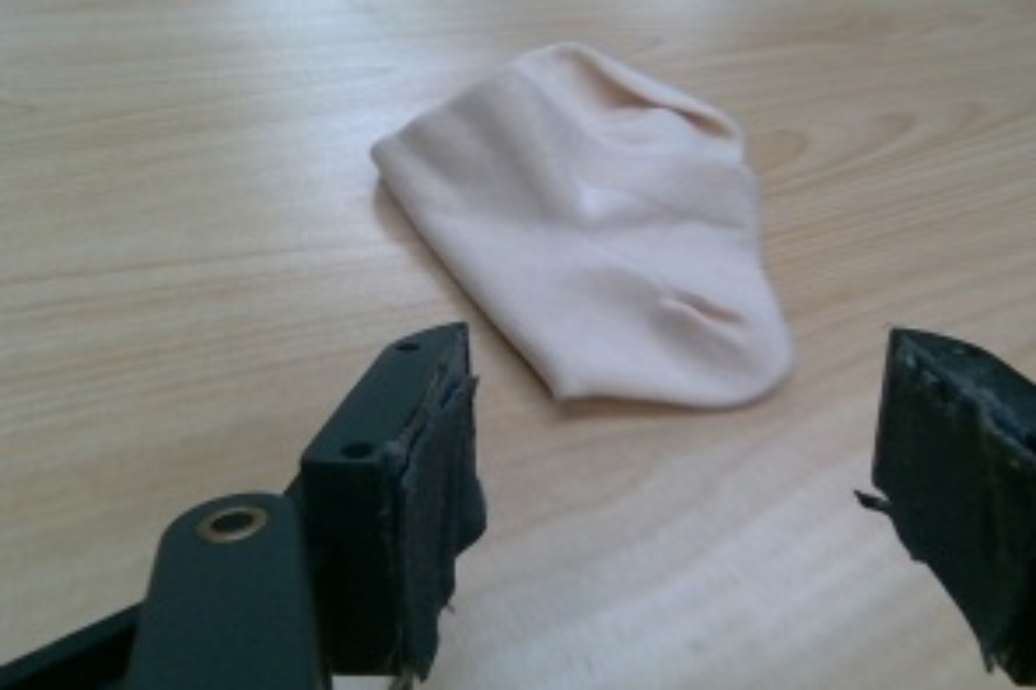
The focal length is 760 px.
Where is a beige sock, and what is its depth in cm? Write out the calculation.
Position in the image: (572, 180)
Edges: (504, 66), (718, 403)
Apparent size = √((718 − 504)² + (403 − 66)²) = 399 px
Real size ≈ 9.5 cm
Depth = focal length × real size ÷ apparent size = 760 × 9.5 ÷ 399 = 18.1 cm
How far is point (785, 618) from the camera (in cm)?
13.9
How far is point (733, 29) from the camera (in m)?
0.285
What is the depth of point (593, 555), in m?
0.140
